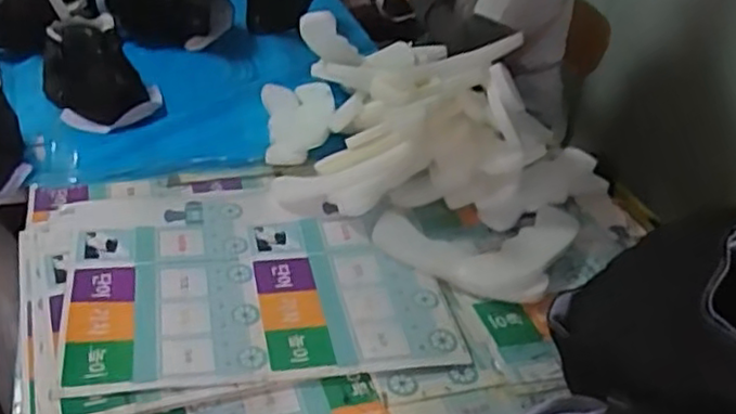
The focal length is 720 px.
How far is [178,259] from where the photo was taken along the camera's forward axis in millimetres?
1078

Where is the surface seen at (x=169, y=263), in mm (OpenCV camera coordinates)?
(-299, 86, 1067)

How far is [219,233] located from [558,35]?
1258mm

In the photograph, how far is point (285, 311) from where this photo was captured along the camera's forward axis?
3.353ft

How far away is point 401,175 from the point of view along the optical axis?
1246 millimetres

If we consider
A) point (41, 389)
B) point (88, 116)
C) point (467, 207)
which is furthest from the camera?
point (88, 116)

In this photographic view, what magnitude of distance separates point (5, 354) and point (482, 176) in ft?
3.499

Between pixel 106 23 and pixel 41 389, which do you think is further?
pixel 106 23

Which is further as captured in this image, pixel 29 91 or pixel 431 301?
pixel 29 91

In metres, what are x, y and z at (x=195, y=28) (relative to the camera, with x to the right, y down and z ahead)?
(-0.412, -0.427, 1.696)

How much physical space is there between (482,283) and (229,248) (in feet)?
1.288

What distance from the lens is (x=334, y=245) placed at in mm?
1155

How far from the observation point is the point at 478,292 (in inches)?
43.78

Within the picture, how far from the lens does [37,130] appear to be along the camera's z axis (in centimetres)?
140.3

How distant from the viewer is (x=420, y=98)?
1229 millimetres

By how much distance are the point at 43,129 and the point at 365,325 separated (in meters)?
0.813

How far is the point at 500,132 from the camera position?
131.6 cm

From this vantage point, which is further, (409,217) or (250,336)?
(409,217)

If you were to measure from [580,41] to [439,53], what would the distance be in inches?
35.90

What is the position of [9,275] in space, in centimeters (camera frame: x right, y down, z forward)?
(-66.9, 12.9, 129.0)

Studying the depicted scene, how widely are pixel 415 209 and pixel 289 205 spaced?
0.710ft

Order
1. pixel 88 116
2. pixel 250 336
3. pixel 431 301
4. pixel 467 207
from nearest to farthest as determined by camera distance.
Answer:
pixel 250 336 < pixel 431 301 < pixel 467 207 < pixel 88 116

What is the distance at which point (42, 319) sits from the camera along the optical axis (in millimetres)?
952
